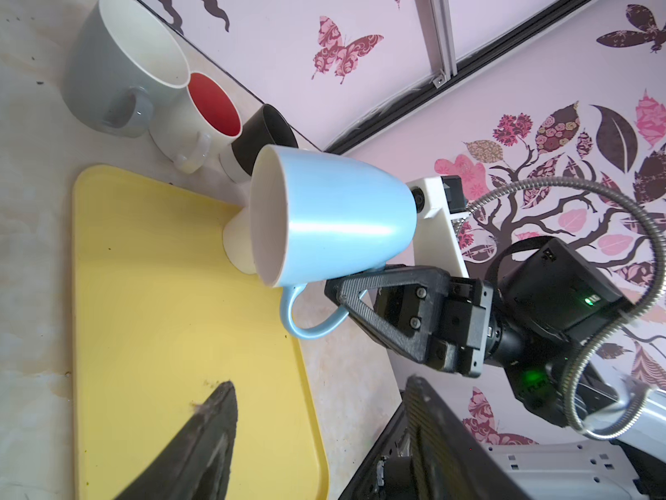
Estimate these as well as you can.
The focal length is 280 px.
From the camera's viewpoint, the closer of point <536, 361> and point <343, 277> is point <343, 277>.
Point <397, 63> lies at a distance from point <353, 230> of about 29.7 in.
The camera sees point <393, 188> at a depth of 7.6 in.
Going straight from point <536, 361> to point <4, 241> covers 17.2 in.
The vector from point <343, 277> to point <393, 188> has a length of 2.6 in.
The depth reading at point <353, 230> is 6.6 in.
